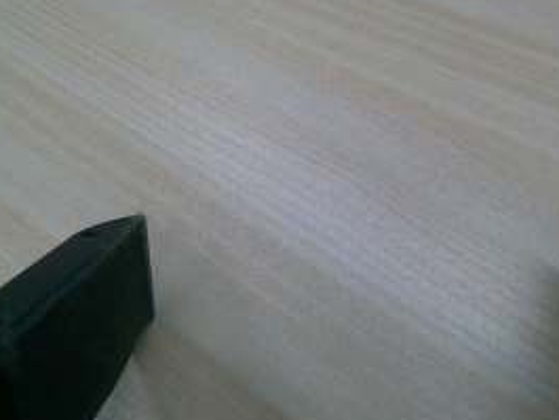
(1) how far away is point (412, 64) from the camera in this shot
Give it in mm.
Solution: I'd estimate 127 millimetres.
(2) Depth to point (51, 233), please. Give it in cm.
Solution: It's 11.4 centimetres away.
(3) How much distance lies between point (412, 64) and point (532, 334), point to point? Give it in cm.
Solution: It comes to 7.8 centimetres.
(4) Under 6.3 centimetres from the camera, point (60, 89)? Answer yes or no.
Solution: no
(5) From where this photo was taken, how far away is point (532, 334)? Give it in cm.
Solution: I'd estimate 9.4 centimetres.
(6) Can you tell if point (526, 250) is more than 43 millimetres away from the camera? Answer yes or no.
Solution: yes
